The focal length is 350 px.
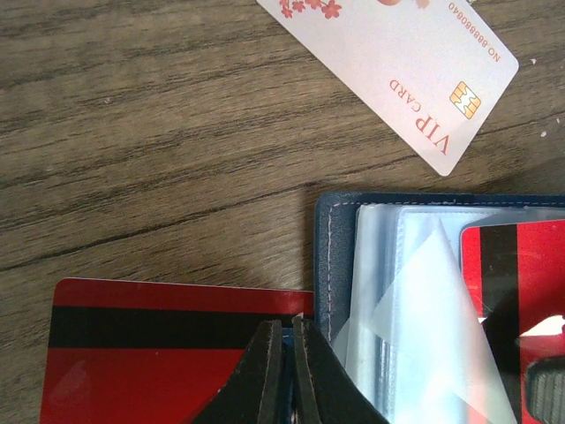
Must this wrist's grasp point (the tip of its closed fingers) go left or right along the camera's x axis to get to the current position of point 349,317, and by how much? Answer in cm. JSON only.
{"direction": "right", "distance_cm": 1.9}

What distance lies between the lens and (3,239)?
85 mm

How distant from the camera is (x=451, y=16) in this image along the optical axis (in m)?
0.118

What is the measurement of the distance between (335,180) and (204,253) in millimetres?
46

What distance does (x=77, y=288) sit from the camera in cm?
9.0

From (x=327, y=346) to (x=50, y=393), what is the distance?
0.073 meters

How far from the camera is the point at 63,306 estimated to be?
0.089 m

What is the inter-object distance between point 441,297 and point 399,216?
2.8cm

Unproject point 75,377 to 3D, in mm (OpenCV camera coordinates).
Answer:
(-56, 43, 90)

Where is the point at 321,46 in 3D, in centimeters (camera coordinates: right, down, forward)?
(1.1, -5.2, 10.5)

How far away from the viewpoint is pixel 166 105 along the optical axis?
9.4cm

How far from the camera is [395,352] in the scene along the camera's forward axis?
101 mm

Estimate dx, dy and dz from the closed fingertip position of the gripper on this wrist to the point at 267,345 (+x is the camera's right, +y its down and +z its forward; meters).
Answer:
(-0.005, -0.006, -0.020)

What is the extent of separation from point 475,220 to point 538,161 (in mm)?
48

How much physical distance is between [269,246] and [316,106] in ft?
0.148

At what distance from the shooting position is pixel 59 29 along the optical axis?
87 millimetres

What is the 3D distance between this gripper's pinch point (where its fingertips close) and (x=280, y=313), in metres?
0.011

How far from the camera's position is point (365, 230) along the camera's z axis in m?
0.102

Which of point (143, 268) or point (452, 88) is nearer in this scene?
point (143, 268)

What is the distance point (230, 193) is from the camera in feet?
0.327

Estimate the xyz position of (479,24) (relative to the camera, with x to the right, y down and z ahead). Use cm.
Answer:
(6.8, -6.7, 12.1)

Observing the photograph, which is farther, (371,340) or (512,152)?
(512,152)

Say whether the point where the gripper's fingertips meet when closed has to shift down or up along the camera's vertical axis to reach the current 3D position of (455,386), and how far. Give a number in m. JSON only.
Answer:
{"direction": "down", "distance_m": 0.018}

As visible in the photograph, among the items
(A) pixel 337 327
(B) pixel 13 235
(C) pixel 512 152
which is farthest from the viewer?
(C) pixel 512 152

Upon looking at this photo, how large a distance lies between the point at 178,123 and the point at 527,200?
120 millimetres

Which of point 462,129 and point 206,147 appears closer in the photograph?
point 206,147

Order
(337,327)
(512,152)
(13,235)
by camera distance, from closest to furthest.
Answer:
(13,235), (337,327), (512,152)
